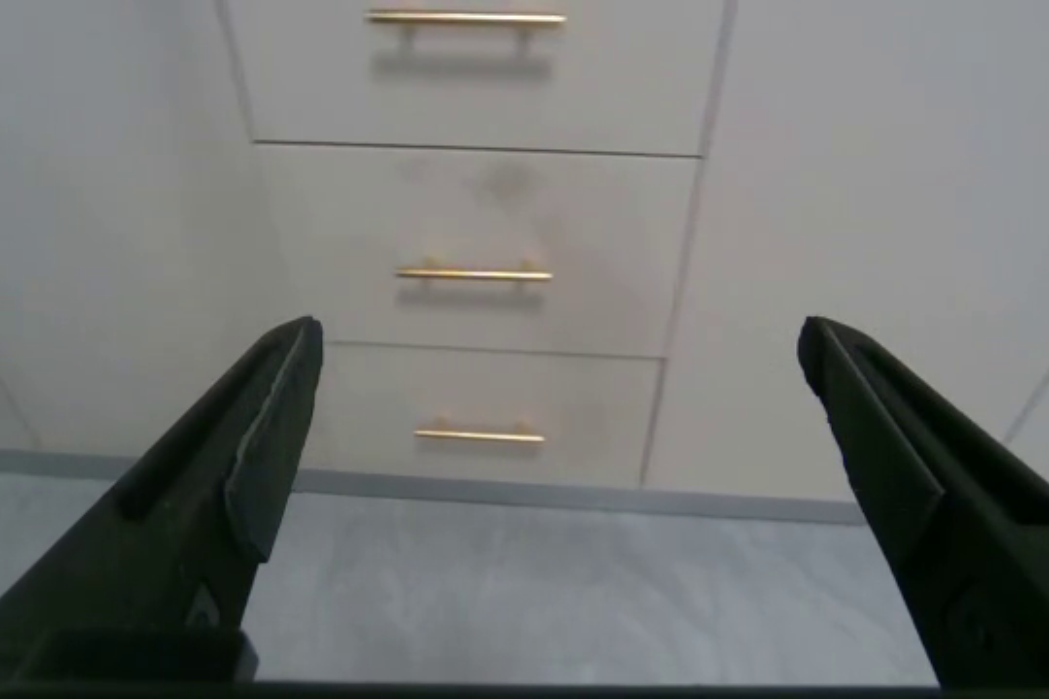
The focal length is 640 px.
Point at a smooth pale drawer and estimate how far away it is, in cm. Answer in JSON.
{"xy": [587, 86], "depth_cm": 53.6}
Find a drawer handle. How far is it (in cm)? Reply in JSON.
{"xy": [439, 430], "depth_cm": 79.4}
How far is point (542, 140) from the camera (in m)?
0.565
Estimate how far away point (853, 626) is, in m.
0.792
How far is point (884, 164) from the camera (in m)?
0.562
